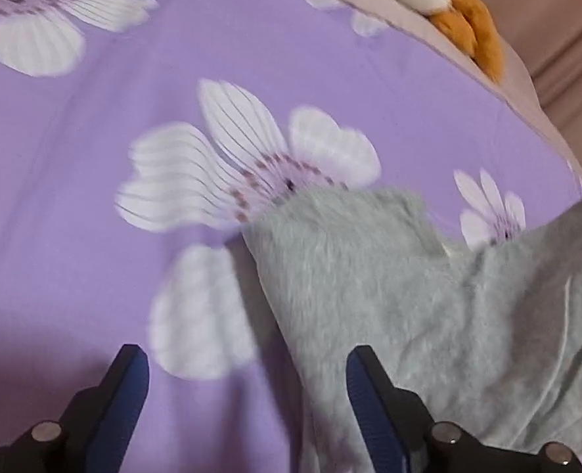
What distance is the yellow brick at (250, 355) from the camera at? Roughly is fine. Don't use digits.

no yellow brick visible

From the camera, how far is the grey sweatshirt at (391, 282)? Roughly is fine. Don't use digits.

two hundred seven millimetres

At what distance from the camera does the point at (157, 39) appear? Roughly is fine. Don't use digits.

two hundred seventy-one millimetres

